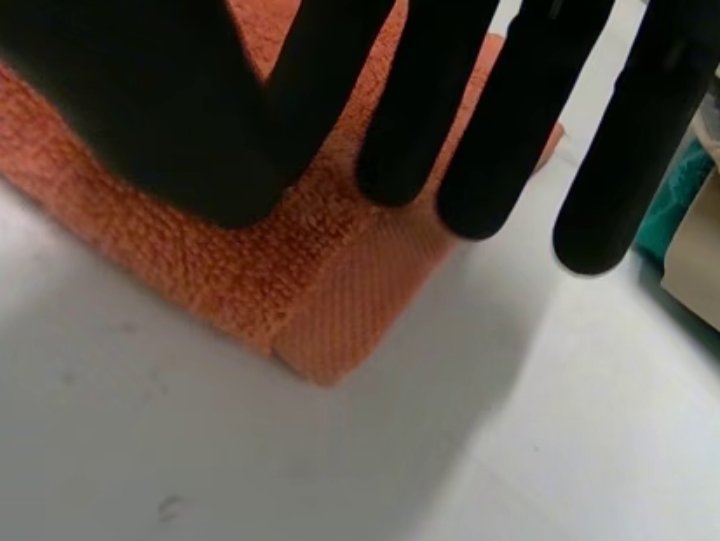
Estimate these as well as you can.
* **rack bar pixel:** No rack bar visible.
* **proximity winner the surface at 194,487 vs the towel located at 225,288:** The surface at 194,487.
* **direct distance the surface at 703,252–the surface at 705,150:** 41mm.
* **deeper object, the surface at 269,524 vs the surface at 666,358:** The surface at 666,358.
